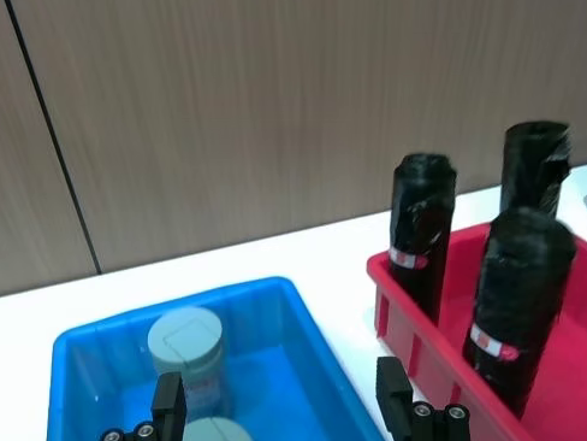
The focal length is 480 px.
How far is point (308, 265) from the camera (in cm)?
49.2
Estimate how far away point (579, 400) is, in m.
0.330
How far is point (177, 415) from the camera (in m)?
0.167
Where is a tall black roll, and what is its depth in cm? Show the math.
Location: (425, 176)
Edge pixels: (392, 235), (448, 239)
Size in the image = sqrt((448 - 392)**2 + (239 - 235)**2) = 56 px
Physical size ~ 3.8 cm
Depth = focal length * physical size / size in the image = 480 * 3.8 / 56 = 32.6 cm
